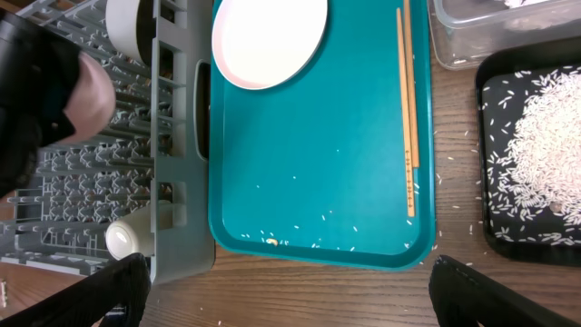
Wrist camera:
> Tell me the sideways offset of the teal tray at pixel <307, 176> relative to the end effector.
right: 2.3 cm
> What's the spacing between the jaw tips and the black tray at pixel <543, 55>?
31.7 cm
> Please tell me the depth of the teal tray at pixel <307, 176> as seen from the camera.
38.3 cm
